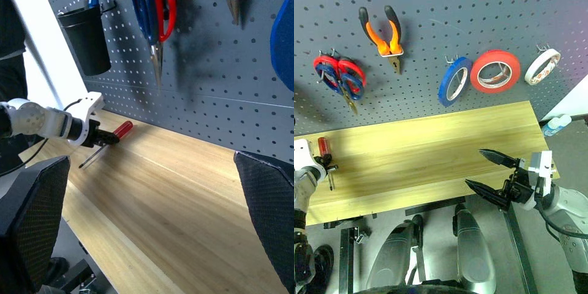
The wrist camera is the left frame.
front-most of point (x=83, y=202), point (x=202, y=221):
Point (x=202, y=221)
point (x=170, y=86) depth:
47 centimetres
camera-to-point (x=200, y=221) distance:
34 centimetres
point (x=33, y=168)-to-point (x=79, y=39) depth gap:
37 centimetres
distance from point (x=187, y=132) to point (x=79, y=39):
28 centimetres
